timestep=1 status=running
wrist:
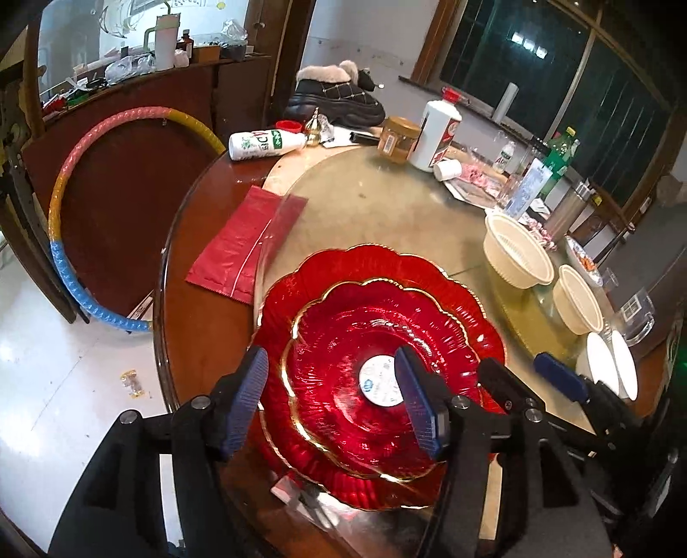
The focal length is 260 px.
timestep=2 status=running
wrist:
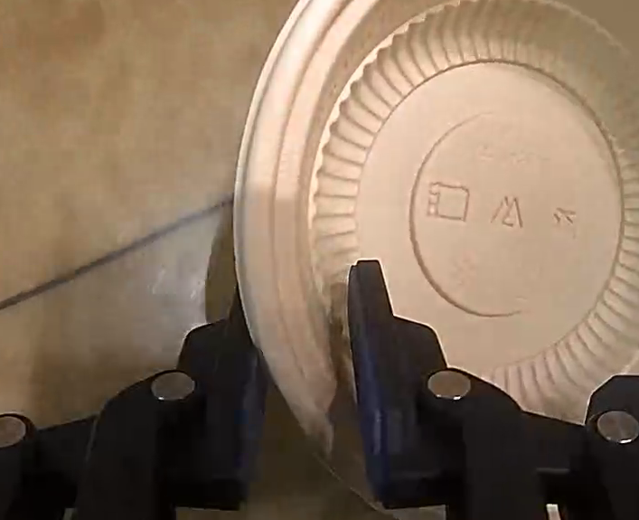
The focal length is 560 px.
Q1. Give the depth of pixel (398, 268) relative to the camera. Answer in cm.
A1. Approximately 14.2 cm.

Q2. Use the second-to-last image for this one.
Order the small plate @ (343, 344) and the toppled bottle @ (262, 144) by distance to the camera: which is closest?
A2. The small plate.

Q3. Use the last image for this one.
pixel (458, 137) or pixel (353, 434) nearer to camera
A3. Pixel (353, 434).

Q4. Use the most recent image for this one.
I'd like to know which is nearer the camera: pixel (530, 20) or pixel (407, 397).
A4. Pixel (407, 397).

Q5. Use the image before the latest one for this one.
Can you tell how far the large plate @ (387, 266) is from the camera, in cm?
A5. Approximately 22.8 cm.

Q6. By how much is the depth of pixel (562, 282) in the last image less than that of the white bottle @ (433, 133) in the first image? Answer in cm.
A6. 28.3 cm.

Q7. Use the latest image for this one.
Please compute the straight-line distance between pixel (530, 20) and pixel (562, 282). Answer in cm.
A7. Approximately 7.3 cm.

